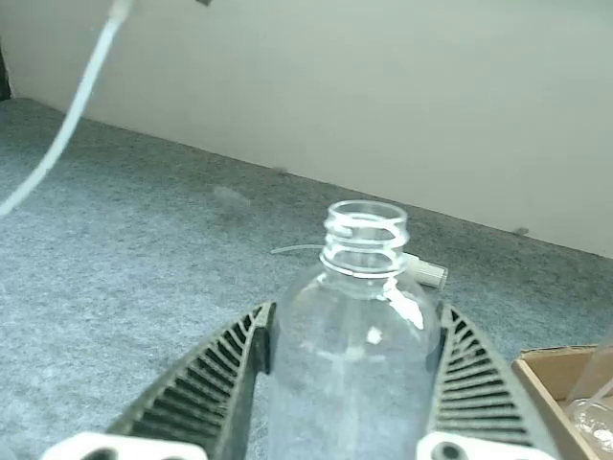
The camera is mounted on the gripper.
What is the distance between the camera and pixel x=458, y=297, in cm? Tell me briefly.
The photo places pixel x=458, y=297 at a depth of 34.2cm.
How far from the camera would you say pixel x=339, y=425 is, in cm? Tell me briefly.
The z-distance from the camera to pixel x=339, y=425 is 11.0cm.
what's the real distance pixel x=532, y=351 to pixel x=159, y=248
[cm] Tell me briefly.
The distance of pixel x=532, y=351 from pixel x=159, y=248 is about 28.3cm.
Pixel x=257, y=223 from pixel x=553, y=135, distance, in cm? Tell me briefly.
Straight-line distance, pixel x=257, y=223 to pixel x=553, y=135: 28.1cm.
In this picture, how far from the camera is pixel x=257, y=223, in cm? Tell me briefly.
From the viewpoint of this photo, pixel x=257, y=223 is 41.1cm away.
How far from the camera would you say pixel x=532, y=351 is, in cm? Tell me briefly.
Looking through the camera, pixel x=532, y=351 is about 24.3cm away.
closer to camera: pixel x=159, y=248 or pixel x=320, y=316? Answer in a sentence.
Checking pixel x=159, y=248 against pixel x=320, y=316, the one with less depth is pixel x=320, y=316.
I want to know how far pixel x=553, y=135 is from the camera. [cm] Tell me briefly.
Looking through the camera, pixel x=553, y=135 is about 38.9cm away.
